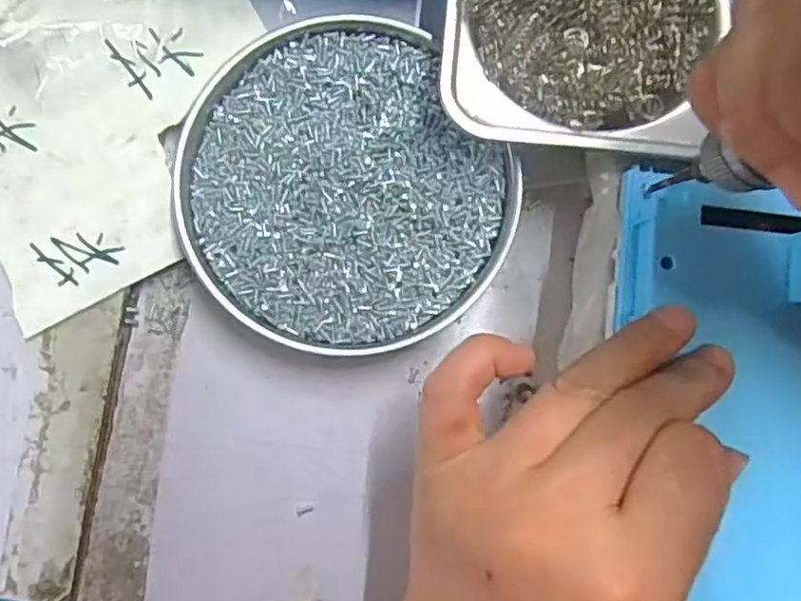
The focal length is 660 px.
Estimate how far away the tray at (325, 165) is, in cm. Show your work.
Opposite edges: (170, 185), (523, 185)
Real size ≈ 14.7 cm
Size in pixels = 523 − 170 = 353 px
Distance from the camera = focal length × real size ÷ size in pixels = 660 × 14.7 ÷ 353 = 27.5 cm
